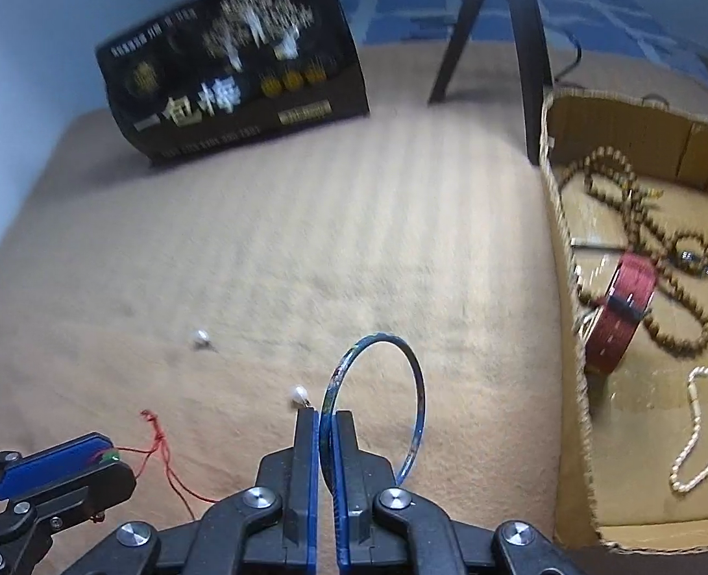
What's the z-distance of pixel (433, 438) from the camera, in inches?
roughly 7.3 in
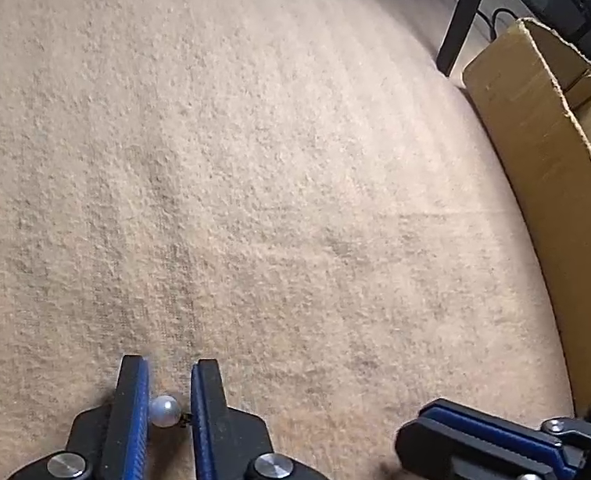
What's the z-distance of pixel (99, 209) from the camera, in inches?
roughly 5.4 in
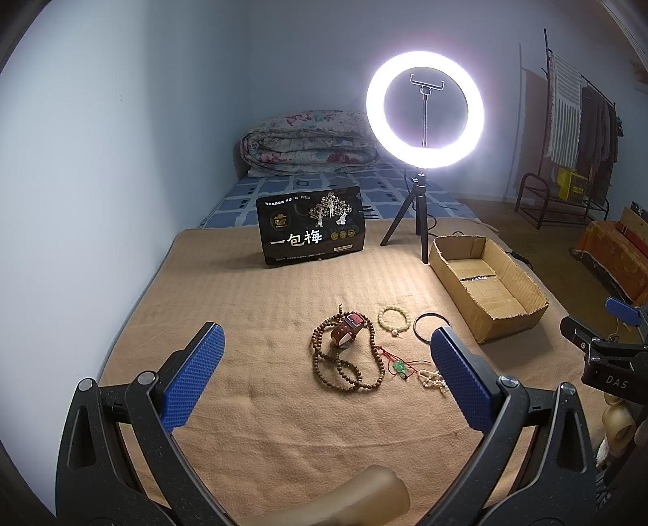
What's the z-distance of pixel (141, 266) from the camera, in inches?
roughly 18.6 in
